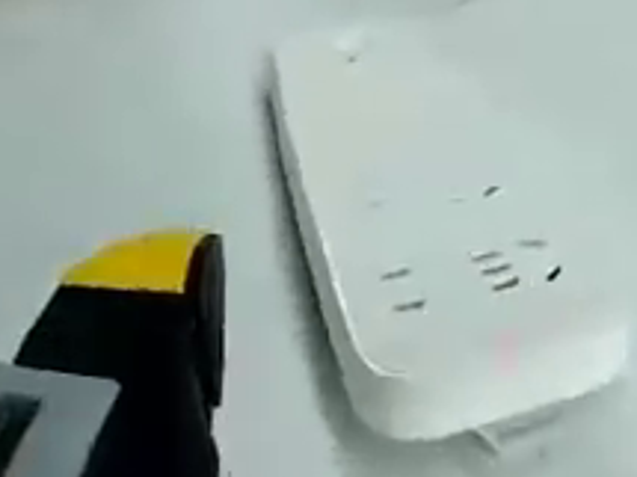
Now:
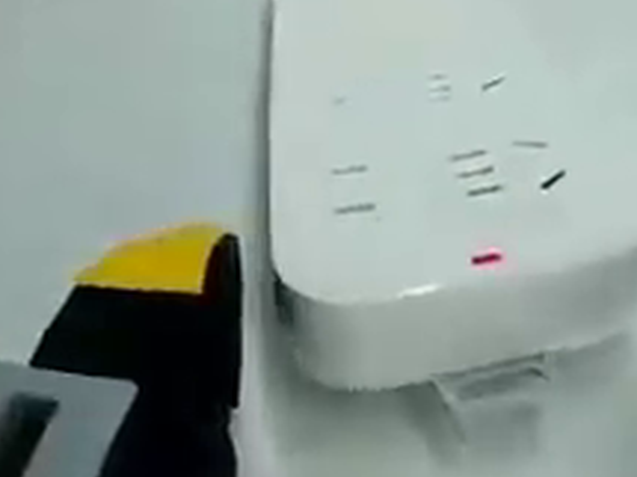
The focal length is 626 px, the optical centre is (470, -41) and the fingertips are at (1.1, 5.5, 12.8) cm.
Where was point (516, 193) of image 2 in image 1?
[529, 285]
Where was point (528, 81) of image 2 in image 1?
[521, 177]
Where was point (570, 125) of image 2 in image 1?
[561, 224]
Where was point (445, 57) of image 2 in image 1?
[449, 164]
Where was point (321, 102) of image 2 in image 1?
[358, 205]
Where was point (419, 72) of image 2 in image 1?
[432, 176]
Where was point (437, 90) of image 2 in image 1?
[453, 200]
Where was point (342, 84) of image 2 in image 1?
[371, 186]
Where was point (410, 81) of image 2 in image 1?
[426, 183]
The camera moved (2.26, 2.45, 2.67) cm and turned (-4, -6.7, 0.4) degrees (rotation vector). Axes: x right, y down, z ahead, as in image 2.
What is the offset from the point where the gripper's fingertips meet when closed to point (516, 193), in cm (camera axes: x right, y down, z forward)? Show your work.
In image 1: (529, 285)
Lens distortion: large, but it mostly cancels out here
Without the rotation = (529, 285) rotated by (4, 6.7, -0.4) degrees = (603, 236)
Shift in x = 603 - 516 = 87 px
Pixels from centre = 603 - 470 = 133 px
Depth = (focal length × move right - pixels from centre × move ahead) / shift = (626 × 2.26 - 133 × 2.67) / 87 = (1414.76 - 355.11) / 87 = 1059.65 / 87 = 12.2 cm
Right of the camera ≈ 0.9 cm
Down from the camera ≈ 4.8 cm
From the fingertips = (right, down, depth) - fingertips = (0.9, 4.8, 12.2) - (1.1, 5.5, 12.8) = (-0.2, -0.7, -0.6) cm
Between the fingers? yes
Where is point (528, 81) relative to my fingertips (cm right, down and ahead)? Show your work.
In image 1: (521, 177)
Lens distortion: small
Without the rotation = (521, 177) rotated by (4, 6.7, -0.4) degrees = (595, 132)
Shift in x = 595 - 528 = 67 px
Pixels from centre = 595 - 470 = 125 px
Depth = (focal length × move right - pixels from centre × move ahead) / shift = (626 × 2.26 - 125 × 2.67) / 67 = (1414.76 - 333.75) / 67 = 1081.01 / 67 = 16.1 cm
Right of the camera = (x - centre x) × depth / focal length = (528 - 470) × 16.1 / 626 = 1.5 cm
Down from the camera = (y - centre y) × depth / focal length = (81 - (-41)) × 16.1 / 626 = 3.1 cm
From the fingertips = (right, down, depth) - fingertips = (1.5, 3.1, 16.1) - (1.1, 5.5, 12.8) = (0.4, -2.4, 3.3) cm
Between the fingers? no
